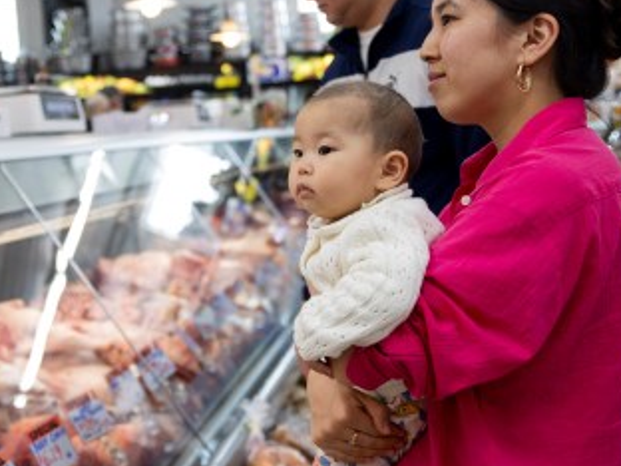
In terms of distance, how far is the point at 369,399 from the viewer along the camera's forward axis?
4.24 feet

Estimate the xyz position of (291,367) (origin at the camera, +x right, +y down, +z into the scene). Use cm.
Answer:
(-8, 57, 388)

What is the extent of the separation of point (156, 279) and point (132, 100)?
10357 mm

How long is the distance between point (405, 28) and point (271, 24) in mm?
9995

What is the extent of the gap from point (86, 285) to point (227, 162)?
2.03 m

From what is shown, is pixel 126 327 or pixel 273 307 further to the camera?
pixel 273 307

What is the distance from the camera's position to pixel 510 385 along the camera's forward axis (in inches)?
48.7

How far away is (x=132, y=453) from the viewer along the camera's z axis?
2.44 meters

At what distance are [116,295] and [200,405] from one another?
53cm

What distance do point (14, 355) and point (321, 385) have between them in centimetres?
153

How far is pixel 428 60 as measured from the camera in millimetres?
1364

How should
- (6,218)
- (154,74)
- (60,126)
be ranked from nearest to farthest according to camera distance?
(6,218) < (60,126) < (154,74)

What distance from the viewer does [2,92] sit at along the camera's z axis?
387cm

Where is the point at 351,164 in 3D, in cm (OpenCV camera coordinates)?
(6, -11, 143)

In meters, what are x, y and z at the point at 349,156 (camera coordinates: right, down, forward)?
(0.06, -0.12, 1.43)

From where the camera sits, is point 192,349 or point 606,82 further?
point 192,349

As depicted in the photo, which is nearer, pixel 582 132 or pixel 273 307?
pixel 582 132

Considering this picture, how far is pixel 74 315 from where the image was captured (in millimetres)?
2821

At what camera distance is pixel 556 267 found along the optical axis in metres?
1.14

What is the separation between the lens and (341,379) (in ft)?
3.97

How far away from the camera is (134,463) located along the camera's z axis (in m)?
2.42

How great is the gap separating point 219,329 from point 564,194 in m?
2.58

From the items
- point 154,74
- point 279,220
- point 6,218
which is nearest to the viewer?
point 6,218
